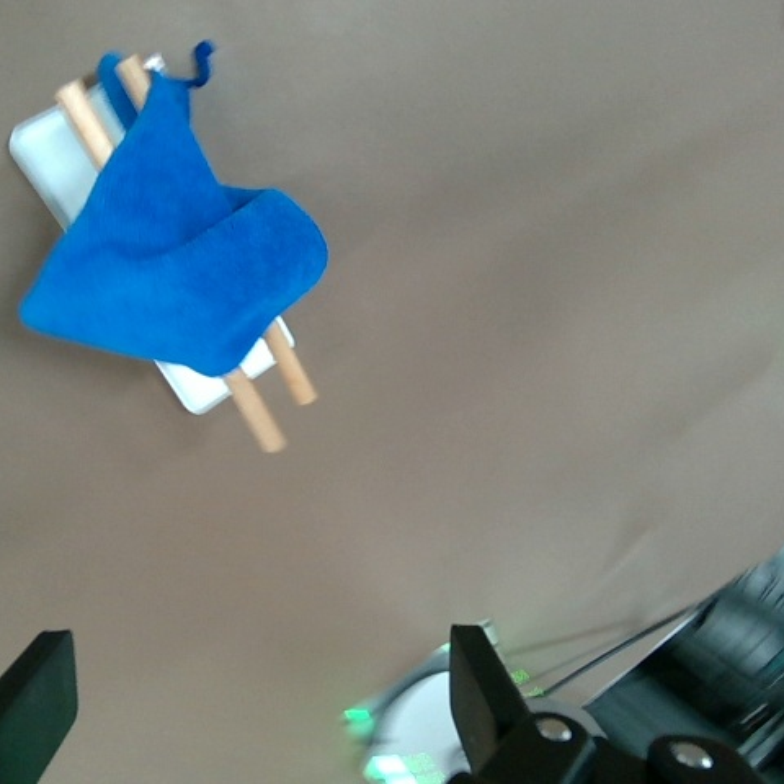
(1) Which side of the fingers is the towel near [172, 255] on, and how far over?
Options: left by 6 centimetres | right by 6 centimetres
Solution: left by 6 centimetres
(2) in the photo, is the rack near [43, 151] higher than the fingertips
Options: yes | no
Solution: yes
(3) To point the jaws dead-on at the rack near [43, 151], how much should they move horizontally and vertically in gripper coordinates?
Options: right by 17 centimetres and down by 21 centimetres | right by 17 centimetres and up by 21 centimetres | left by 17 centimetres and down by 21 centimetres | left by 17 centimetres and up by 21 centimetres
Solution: left by 17 centimetres and up by 21 centimetres
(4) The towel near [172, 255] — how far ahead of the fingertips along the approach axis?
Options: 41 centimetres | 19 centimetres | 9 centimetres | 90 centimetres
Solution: 19 centimetres
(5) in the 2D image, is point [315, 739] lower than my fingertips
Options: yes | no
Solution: yes
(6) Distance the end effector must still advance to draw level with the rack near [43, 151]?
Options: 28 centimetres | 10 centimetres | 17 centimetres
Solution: 28 centimetres
